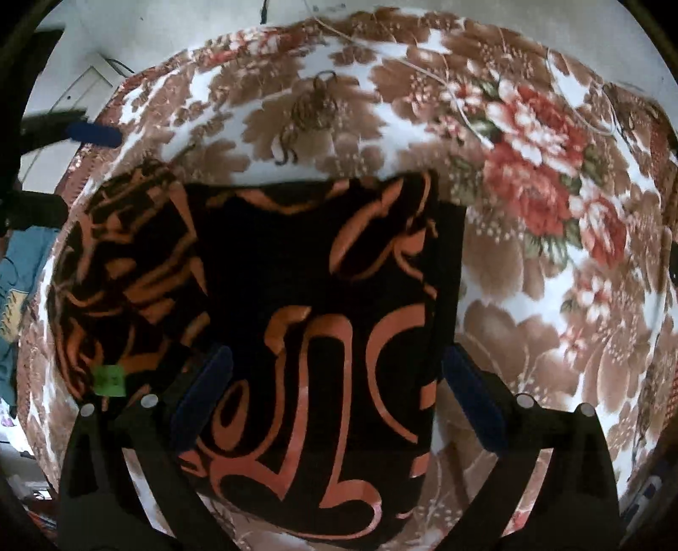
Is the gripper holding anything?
No, its jaws are spread wide apart and it doesn't appear to be holding anything.
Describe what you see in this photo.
A black cloth with bold orange swirling shapes lies partly folded on a brown and white flowered cover with some red flowers. The dark open jaws of a gripper reach in from the bottom, and a thin white cord runs across the cover near the top. Part of a blue-green fabric item shows at the left edge.
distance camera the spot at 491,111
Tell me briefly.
Approximately 280 mm.
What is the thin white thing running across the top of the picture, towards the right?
A cord or cable
